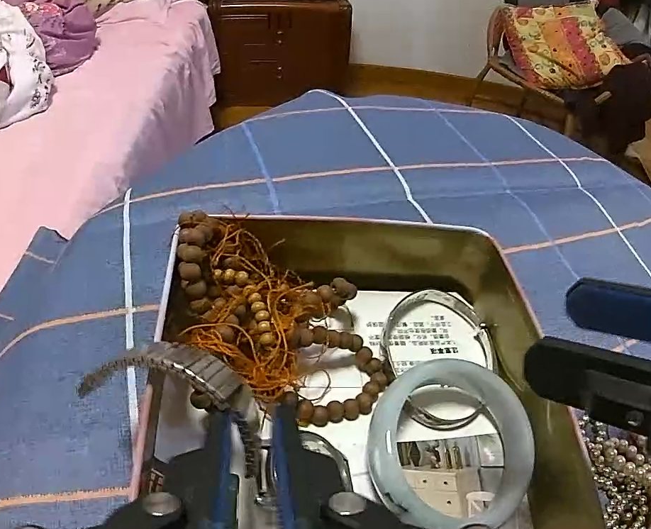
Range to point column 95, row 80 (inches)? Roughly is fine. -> 32 in
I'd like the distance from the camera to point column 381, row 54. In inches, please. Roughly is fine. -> 79 in
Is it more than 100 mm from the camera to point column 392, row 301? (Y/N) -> Y
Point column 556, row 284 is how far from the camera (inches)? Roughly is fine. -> 10 in
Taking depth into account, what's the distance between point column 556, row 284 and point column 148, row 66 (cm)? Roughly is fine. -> 96 cm
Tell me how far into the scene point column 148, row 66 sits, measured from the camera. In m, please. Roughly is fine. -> 0.89 m
